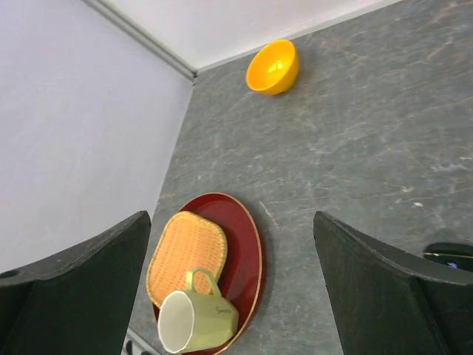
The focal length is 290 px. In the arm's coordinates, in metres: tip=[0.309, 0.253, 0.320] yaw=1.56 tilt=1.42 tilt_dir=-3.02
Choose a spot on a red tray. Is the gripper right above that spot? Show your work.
Red tray: pixel (244, 273)
Where the gripper would land: (396, 285)
Offset right in the image ≈ -0.237 m
Offset up in the image ≈ 0.045 m
Image right, in the arm's axes = (cos(yaw), sin(yaw)) = (cos(1.56), sin(1.56)) = (0.011, 1.000)
Image up, in the arm's axes = (-sin(yaw), cos(yaw)) = (-1.000, 0.011)
Move = offset right · image right + offset up · image up = -0.237 · (0.011, 1.000) + 0.045 · (-1.000, 0.011) = (-0.048, -0.237) m
New position = tip + move = (0.309, 0.253) + (-0.048, -0.237) = (0.261, 0.016) m
Length of the move = √((-0.048)² + (-0.237)²) = 0.242 m
Lined up (within 0.02 m)? 0.242 ≥ 0.02, so no
